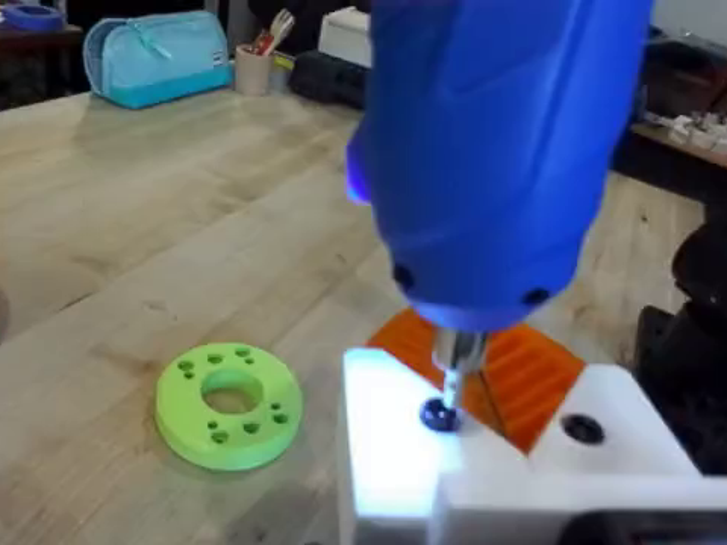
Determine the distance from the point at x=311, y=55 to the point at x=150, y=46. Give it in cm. 26.4 centimeters.
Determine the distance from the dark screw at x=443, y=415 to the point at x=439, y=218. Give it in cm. 3.6 centimeters.
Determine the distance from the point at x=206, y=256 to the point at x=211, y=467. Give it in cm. 21.1 centimeters.
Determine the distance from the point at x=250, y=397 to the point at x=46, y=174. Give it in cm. 34.0 centimeters.
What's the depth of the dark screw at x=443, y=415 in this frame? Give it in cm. 10.1 centimeters.
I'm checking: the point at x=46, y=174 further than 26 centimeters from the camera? Yes.
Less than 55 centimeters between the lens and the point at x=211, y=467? Yes.
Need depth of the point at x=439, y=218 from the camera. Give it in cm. 8.9 centimeters.
